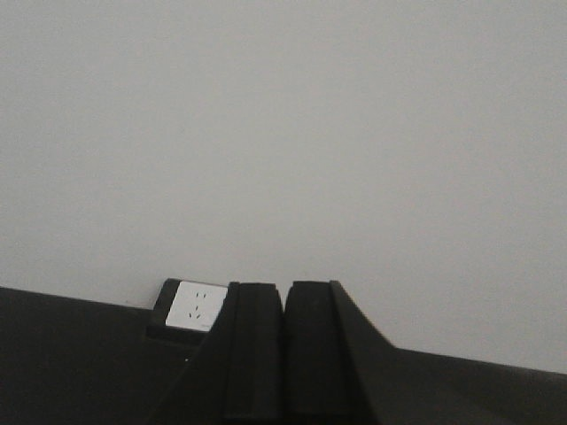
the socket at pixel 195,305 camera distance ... 0.755 m
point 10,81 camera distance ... 0.761 m
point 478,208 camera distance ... 0.746 m
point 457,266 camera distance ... 0.762 m
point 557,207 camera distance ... 0.737 m
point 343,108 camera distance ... 0.734 m
